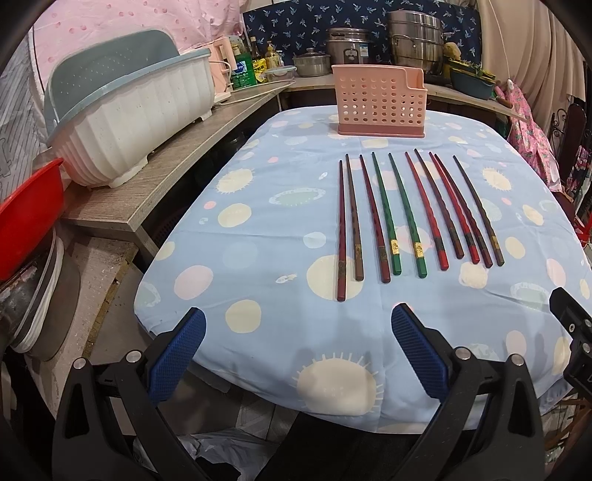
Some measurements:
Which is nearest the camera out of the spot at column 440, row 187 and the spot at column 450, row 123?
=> The spot at column 440, row 187
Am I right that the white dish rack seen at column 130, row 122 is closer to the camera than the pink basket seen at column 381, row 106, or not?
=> Yes
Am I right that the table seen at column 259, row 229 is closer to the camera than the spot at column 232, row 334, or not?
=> No
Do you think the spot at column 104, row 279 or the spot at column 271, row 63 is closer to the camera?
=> The spot at column 104, row 279
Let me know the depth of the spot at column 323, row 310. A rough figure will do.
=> 189 millimetres
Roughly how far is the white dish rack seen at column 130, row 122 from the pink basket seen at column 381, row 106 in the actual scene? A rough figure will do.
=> 455 millimetres
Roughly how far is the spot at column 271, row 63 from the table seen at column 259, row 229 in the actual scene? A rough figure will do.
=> 1176 millimetres
